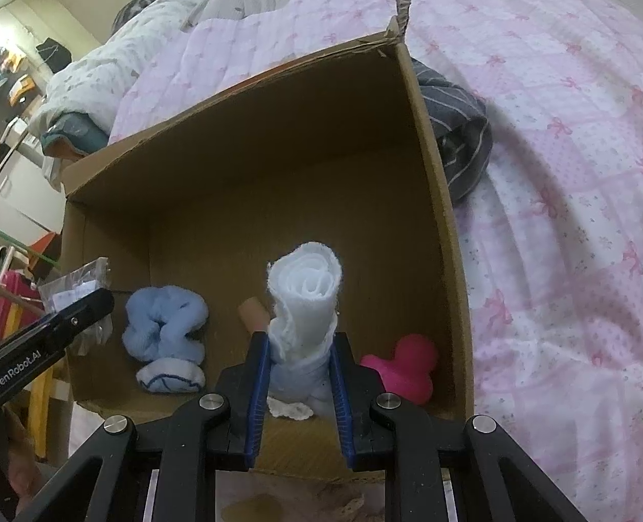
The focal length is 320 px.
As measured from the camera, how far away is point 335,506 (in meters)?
0.159

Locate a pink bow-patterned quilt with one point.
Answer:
[584,216]

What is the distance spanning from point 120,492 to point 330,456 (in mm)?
107

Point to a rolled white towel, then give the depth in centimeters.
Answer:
(306,297), 8.8 centimeters

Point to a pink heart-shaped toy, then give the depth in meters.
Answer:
(403, 366), 0.169 meters

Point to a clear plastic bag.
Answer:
[73,290]

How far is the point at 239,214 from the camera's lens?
25.6cm

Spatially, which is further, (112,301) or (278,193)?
(278,193)

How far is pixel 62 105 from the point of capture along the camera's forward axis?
1.286ft

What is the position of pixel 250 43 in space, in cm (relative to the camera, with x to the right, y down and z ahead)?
(-15.7, -51.0, 59.6)

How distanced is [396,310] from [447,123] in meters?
0.139

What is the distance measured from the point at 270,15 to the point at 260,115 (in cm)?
73.2

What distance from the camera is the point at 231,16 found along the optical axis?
66.1 centimetres

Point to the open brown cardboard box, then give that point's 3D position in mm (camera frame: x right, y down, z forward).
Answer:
[436, 195], at (44, -25, 112)

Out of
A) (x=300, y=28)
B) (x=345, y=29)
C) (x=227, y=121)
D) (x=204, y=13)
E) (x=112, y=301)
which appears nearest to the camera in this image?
(x=227, y=121)

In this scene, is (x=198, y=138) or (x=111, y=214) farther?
(x=111, y=214)

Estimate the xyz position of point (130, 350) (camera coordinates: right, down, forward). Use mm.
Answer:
(-167, 79, 232)

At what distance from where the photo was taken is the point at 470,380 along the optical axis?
0.315 feet

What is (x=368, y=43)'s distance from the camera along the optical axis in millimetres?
115

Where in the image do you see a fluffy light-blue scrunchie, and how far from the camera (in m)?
(165, 323), 0.242 m

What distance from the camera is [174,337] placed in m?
0.230

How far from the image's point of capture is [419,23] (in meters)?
0.370

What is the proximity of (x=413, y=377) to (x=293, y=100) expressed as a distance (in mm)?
164
